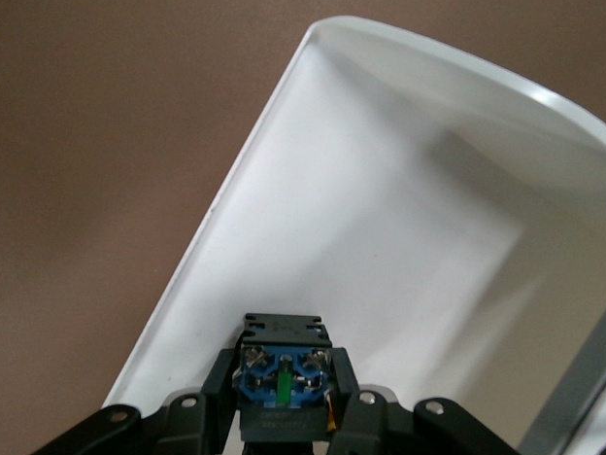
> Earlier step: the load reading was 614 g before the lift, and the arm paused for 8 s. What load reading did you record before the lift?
614 g
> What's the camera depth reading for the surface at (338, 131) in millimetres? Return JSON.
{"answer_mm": 152}
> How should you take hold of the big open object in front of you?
Pinch one wall at its rim.
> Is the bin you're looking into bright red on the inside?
No, it's white inside.
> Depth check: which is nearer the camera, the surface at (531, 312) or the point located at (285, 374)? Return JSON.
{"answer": "point located at (285, 374)"}
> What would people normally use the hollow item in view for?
It is normally used for holding things, such as trash or other loose items.
